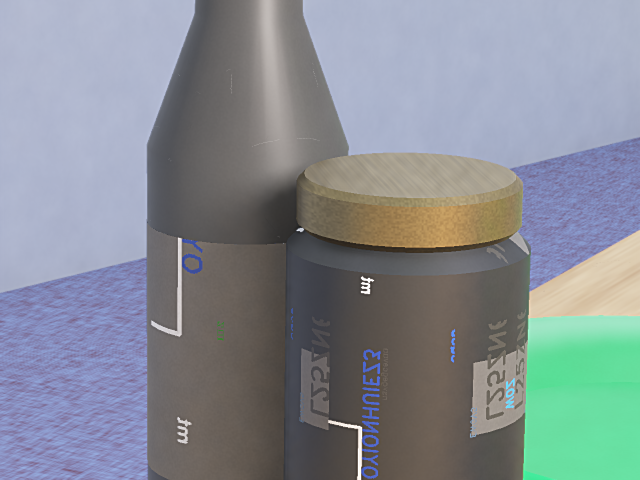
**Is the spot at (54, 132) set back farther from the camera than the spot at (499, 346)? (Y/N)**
Y

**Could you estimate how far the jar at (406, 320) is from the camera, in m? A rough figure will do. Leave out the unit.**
0.7

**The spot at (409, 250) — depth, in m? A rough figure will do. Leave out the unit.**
0.7

